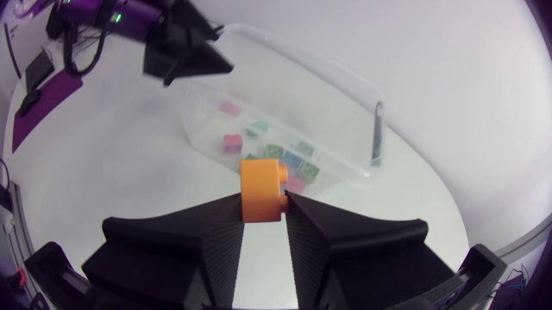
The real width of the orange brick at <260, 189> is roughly 2cm.
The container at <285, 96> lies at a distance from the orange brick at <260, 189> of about 28cm.
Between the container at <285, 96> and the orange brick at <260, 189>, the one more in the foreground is the orange brick.
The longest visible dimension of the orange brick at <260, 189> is 3cm.
